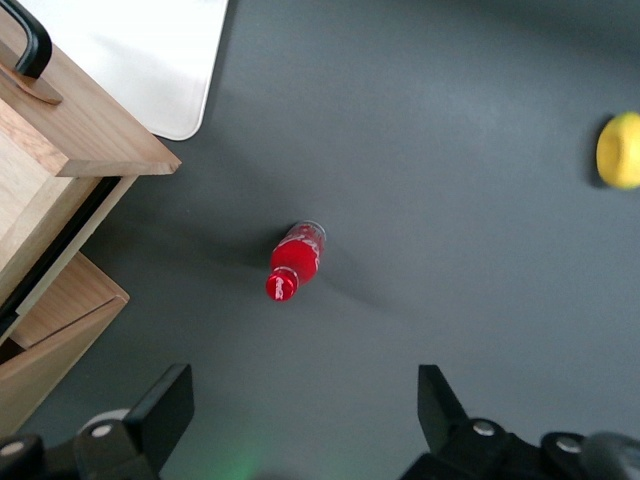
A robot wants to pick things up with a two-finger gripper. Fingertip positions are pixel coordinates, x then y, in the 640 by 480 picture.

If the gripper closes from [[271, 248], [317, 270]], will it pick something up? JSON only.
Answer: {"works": false, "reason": "slips"}

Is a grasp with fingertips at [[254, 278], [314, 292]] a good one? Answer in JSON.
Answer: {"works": true}

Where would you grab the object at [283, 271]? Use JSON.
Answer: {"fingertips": [[264, 264], [308, 288]]}

